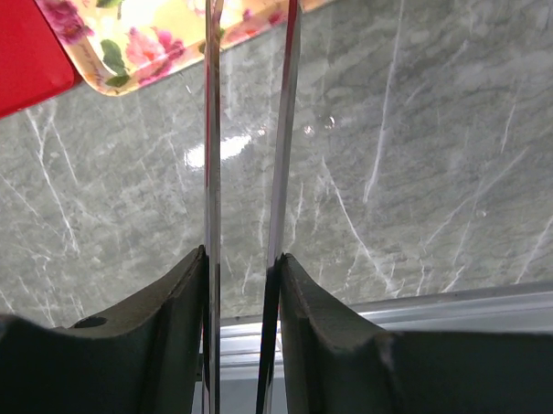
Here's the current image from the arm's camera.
To line up with the red lid @ (19, 67), should the gripper head left or head right?
Answer:
left
which way does the red lid @ (19, 67) need to move to get to the cream floral tray @ (125, 40)? left or right?
Answer:
right
